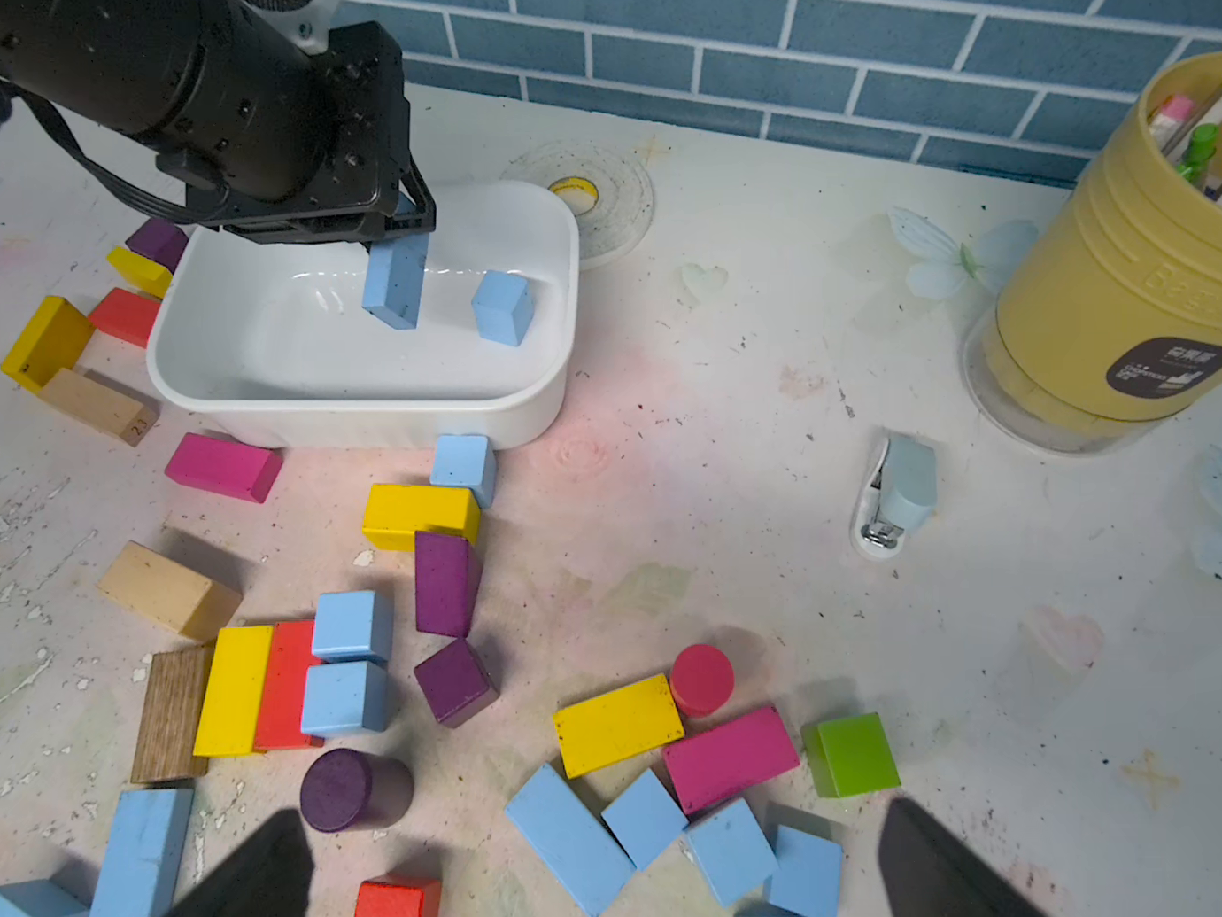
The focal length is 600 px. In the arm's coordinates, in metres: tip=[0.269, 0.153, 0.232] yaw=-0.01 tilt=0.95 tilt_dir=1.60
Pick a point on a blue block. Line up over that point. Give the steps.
Blue block: pixel (550, 815)
Spot straight below the gripper: (608, 830)
Gap right in the picture: about -0.027 m
Gap up in the picture: about 0.006 m
Picture right, in the arm's axes = (cos(yaw), sin(yaw)) = (cos(-0.01), sin(-0.01)) = (1.000, -0.010)
Picture up, in the arm's axes = (-sin(yaw), cos(yaw)) = (0.010, 1.000)
Move = gap right * picture right + gap up * picture up = -0.027 * (1.000, -0.010) + 0.006 * (0.010, 1.000) = (-0.027, 0.006) m
Goal = tip + move = (0.269, 0.153) + (-0.027, 0.006) = (0.242, 0.159) m
Length of the move = sqrt((-0.027)^2 + 0.006^2) = 0.028 m
Already lined up (within 0.02 m)? 0.028 >= 0.02, so no
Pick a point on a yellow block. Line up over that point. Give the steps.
Yellow block: pixel (621, 723)
Spot straight below the gripper: (608, 830)
Gap right in the picture: about 0.007 m
Gap up in the picture: about 0.044 m
Picture right, in the arm's axes = (cos(yaw), sin(yaw)) = (cos(-0.01), sin(-0.01)) = (1.000, -0.010)
Picture up, in the arm's axes = (-sin(yaw), cos(yaw)) = (0.010, 1.000)
Move = gap right * picture right + gap up * picture up = 0.007 * (1.000, -0.010) + 0.044 * (0.010, 1.000) = (0.007, 0.044) m
Goal = tip + move = (0.269, 0.153) + (0.007, 0.044) = (0.276, 0.197) m
Length of the move = sqrt(0.007^2 + 0.044^2) = 0.045 m
Already lined up (within 0.02 m)? 0.045 >= 0.02, so no
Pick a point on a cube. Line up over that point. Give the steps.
Cube: pixel (851, 760)
Spot straight below the gripper: (608, 830)
Gap right in the picture: about 0.111 m
Gap up in the picture: about 0.027 m
Picture right, in the arm's axes = (cos(yaw), sin(yaw)) = (cos(-0.01), sin(-0.01)) = (1.000, -0.010)
Picture up, in the arm's axes = (-sin(yaw), cos(yaw)) = (0.010, 1.000)
Move = gap right * picture right + gap up * picture up = 0.111 * (1.000, -0.010) + 0.027 * (0.010, 1.000) = (0.111, 0.026) m
Goal = tip + move = (0.269, 0.153) + (0.111, 0.026) = (0.380, 0.179) m
Length of the move = sqrt(0.111^2 + 0.026^2) = 0.114 m
Already lined up (within 0.02 m)? 0.114 >= 0.02, so no
